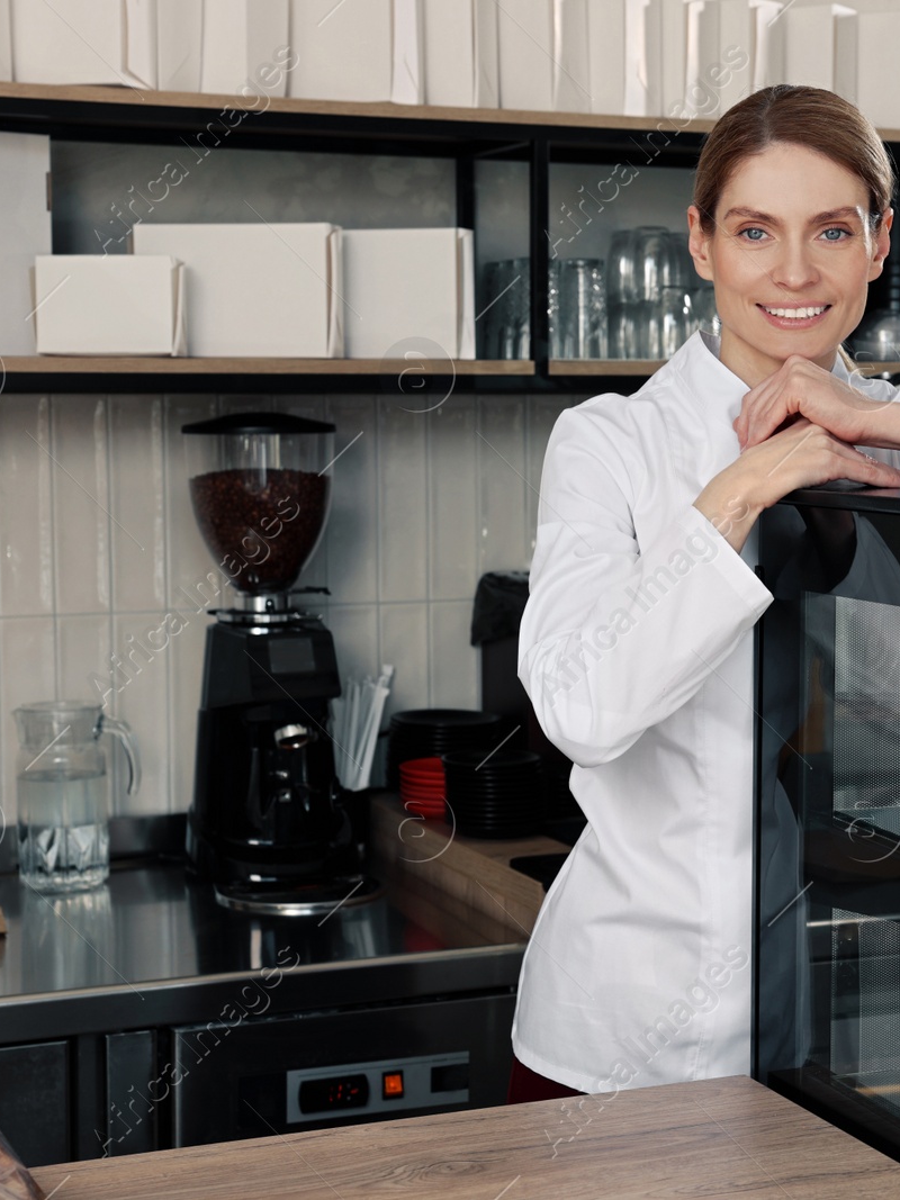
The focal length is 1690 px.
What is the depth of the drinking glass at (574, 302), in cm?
254.5
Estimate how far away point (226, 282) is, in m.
2.355
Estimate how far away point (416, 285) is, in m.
2.451
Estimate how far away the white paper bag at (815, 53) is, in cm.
266.0
